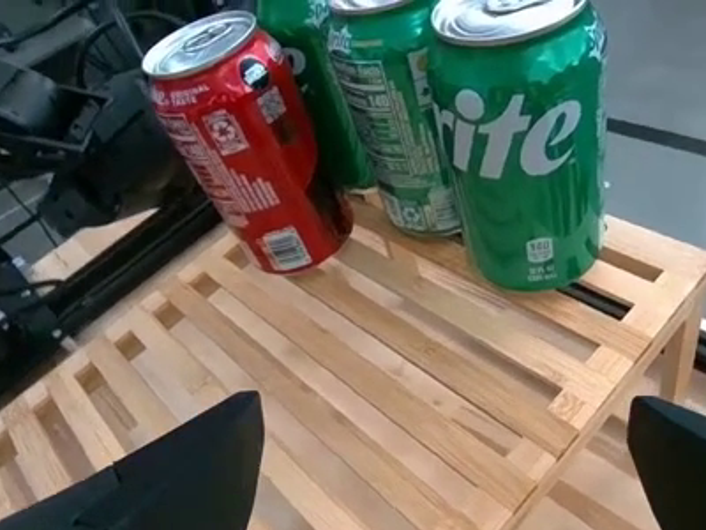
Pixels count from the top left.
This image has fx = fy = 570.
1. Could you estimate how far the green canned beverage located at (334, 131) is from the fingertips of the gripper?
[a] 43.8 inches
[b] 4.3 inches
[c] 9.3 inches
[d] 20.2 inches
c
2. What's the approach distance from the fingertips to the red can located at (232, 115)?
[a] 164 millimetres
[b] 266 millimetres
a
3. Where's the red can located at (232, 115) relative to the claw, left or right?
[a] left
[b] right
a
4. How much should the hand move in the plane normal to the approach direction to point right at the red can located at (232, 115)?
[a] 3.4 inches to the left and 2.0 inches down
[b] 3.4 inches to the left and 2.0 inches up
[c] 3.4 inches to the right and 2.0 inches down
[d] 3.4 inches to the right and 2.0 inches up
b
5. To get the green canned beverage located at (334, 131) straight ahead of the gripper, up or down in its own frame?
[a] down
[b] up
b
